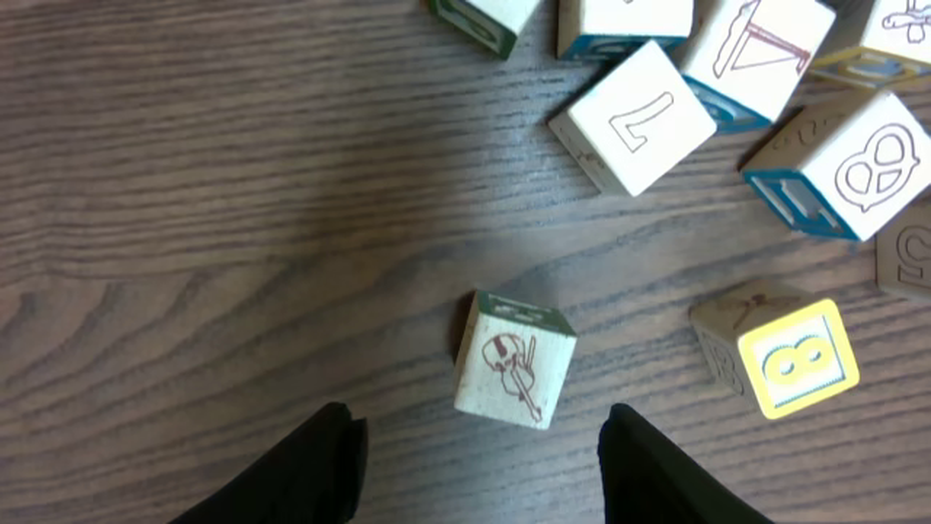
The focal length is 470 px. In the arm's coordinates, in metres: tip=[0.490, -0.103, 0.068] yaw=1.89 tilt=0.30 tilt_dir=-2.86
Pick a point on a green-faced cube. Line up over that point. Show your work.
Green-faced cube: at (518, 339)
Going straight down, the gripper lands at: (462, 356)
Offset right in the image ≈ 0.015 m
Offset up in the image ≈ 0.005 m
Image right, in the arm's axes = (cos(yaw), sin(yaw)) = (cos(1.89), sin(1.89)) = (-0.314, 0.949)
Image up, in the arm's axes = (-sin(yaw), cos(yaw)) = (-0.949, -0.314)
Move = offset right × image right + offset up × image up = 0.015 × (-0.314, 0.949) + 0.005 × (-0.949, -0.314) = (-0.009, 0.013) m
New position = tip + move = (0.490, -0.103) + (-0.009, 0.013) = (0.481, -0.090) m
Distance to move = √((-0.009)² + 0.013²) = 0.016 m
Already lined up (within 0.02 m)? 0.016 < 0.02, so yes
